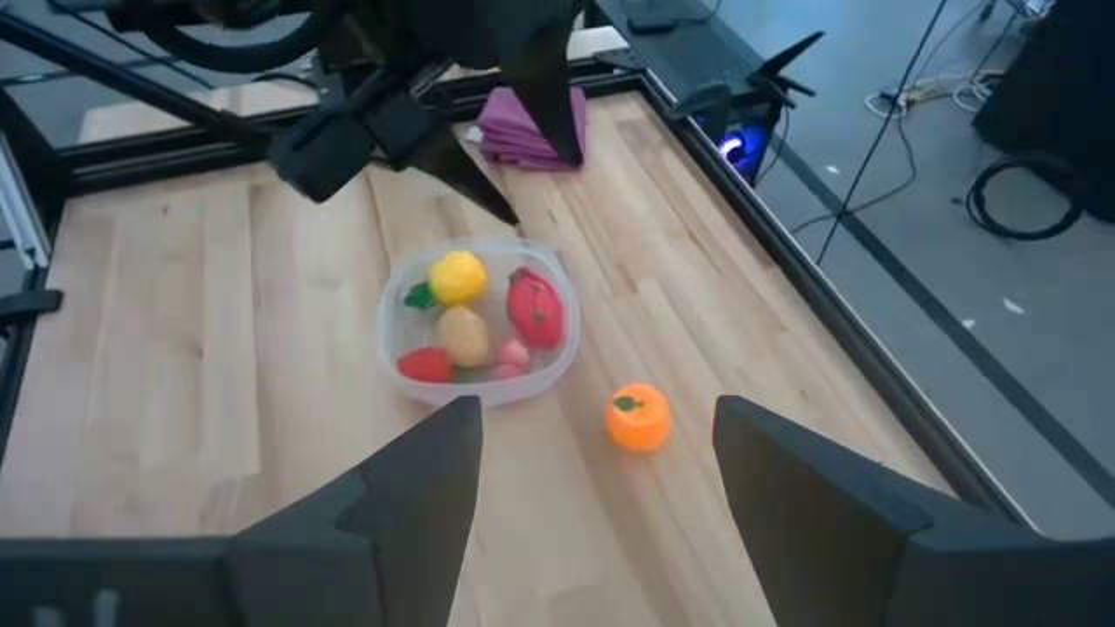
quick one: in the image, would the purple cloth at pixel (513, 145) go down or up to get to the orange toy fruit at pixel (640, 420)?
down
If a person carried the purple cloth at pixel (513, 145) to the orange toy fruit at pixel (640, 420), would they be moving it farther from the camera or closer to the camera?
closer
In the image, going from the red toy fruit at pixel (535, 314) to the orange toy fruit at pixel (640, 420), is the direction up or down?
down
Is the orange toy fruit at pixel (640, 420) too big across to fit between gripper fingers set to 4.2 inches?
no
